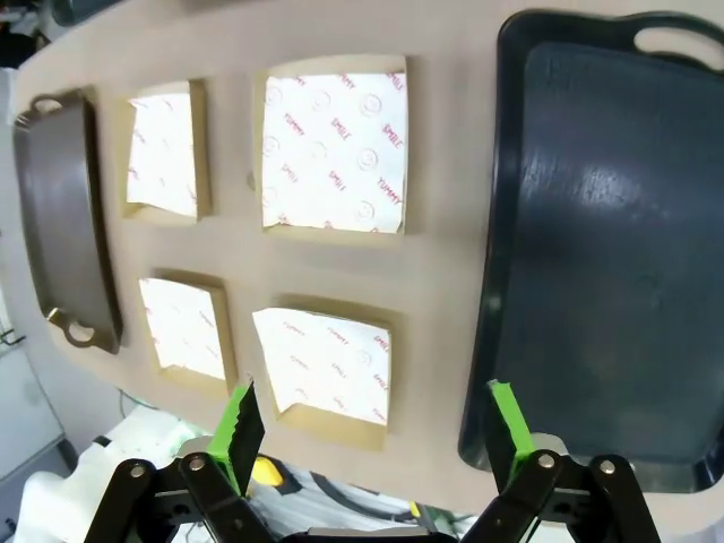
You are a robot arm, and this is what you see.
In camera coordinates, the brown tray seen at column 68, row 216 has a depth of 0.506 meters.
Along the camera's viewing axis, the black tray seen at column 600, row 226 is 0.269 meters out.
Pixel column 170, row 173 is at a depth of 0.401 meters.
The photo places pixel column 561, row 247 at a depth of 0.285 meters.
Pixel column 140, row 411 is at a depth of 0.751 meters.
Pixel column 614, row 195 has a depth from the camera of 0.258 meters.
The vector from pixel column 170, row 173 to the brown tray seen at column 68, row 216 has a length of 0.265 meters.
